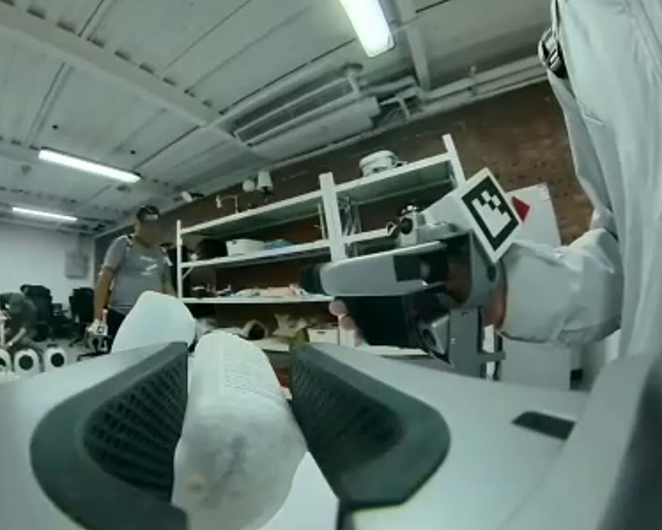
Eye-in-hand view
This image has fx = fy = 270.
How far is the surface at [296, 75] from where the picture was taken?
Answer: About 2.15 m from the camera.
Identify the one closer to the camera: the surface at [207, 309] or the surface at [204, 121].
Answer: The surface at [204, 121], by the look of it.
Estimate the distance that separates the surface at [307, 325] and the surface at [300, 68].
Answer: ~2.51 m
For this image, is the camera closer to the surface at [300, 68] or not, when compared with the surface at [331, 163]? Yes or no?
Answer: yes
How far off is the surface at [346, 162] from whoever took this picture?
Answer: About 3.27 m from the camera.
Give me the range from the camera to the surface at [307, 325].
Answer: Roughly 2.64 m.
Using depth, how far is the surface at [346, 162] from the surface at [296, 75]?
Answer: I'd say 1.30 m.
